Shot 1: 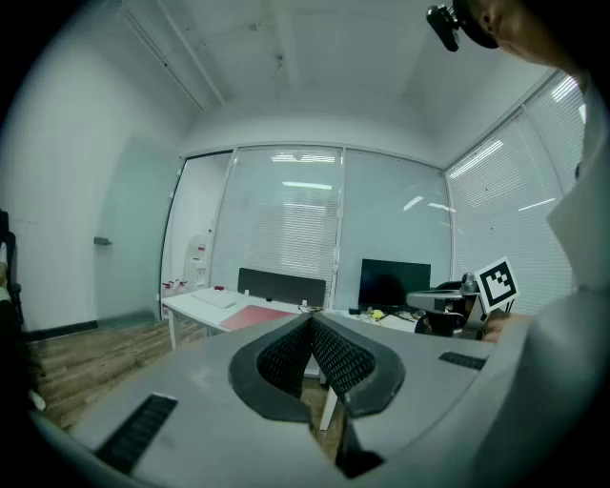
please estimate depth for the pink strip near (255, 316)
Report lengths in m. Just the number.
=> 0.83
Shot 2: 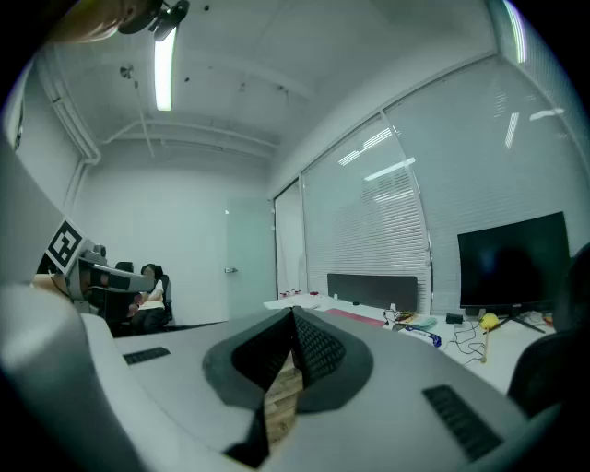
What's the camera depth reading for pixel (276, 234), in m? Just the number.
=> 2.49
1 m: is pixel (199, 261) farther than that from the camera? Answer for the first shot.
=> Yes.
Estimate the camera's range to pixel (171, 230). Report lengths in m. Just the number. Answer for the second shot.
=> 1.80
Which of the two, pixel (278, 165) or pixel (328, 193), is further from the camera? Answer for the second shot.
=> pixel (278, 165)
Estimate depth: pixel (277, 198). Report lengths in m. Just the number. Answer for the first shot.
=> 1.33
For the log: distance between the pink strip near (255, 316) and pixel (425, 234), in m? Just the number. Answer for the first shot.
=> 1.61
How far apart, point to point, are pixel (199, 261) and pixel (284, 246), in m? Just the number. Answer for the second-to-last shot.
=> 1.88
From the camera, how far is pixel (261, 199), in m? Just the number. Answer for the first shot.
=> 1.34
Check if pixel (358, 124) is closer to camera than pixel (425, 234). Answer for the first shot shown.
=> No.
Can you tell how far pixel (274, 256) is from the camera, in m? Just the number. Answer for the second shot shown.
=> 2.42
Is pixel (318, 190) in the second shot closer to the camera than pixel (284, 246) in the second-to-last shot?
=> No.
